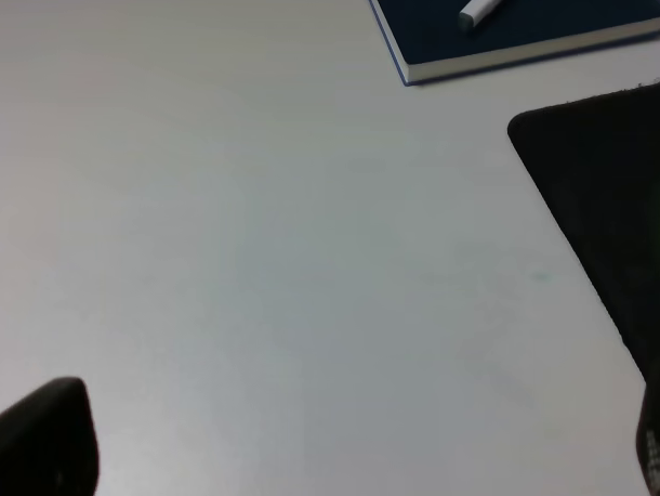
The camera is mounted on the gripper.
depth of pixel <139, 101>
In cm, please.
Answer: 50.2 cm
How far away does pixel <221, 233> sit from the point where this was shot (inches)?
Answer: 17.2 in
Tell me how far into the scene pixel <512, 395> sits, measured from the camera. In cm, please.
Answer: 37.1 cm
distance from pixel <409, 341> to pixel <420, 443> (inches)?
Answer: 2.4 in
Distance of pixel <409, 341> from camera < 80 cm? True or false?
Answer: True
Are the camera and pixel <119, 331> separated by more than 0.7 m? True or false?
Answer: False
